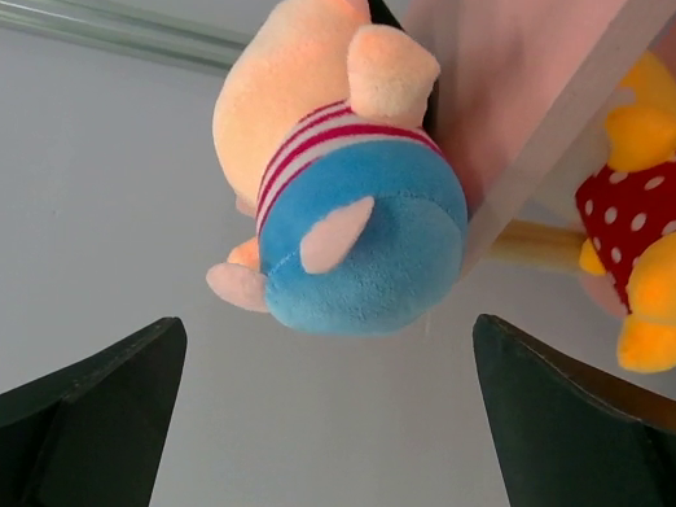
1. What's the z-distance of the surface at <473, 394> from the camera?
43.9 cm.
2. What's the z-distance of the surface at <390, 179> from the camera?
15.1 cm.
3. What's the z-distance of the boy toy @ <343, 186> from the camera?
15.3 cm.
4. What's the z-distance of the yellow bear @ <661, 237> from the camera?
22.6 cm.
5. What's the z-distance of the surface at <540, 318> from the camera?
48.6 cm.
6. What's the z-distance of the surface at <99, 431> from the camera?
9.4 cm.
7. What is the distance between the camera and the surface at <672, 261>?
21.4 cm.
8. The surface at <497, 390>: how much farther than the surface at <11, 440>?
6.0 cm.
